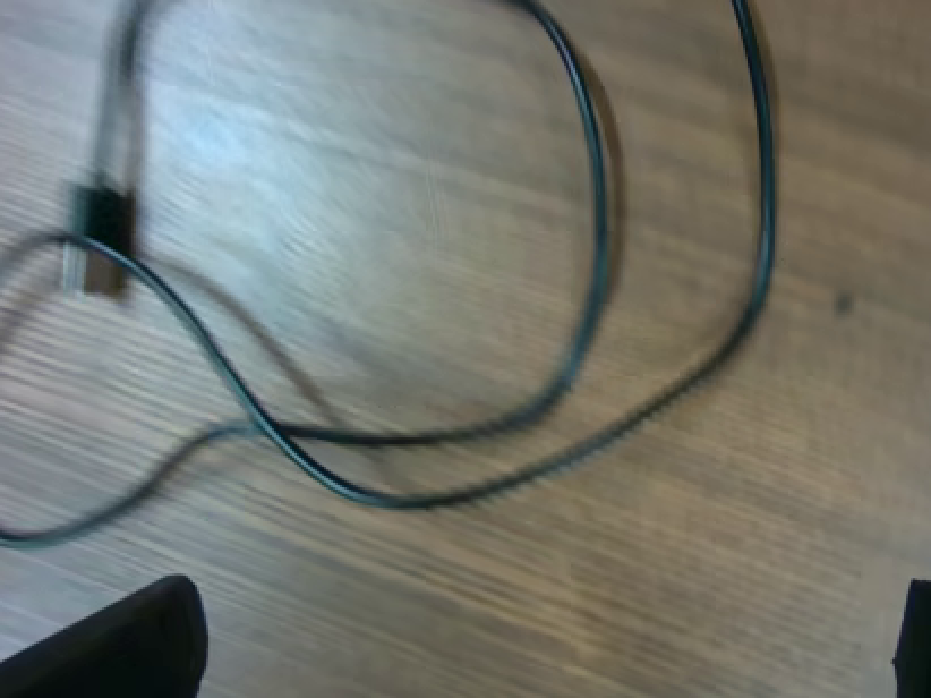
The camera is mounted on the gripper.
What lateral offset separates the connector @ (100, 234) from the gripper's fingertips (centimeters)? Roughly 12.7 cm to the left.
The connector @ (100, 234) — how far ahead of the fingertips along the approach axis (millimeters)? Estimated 120 mm.
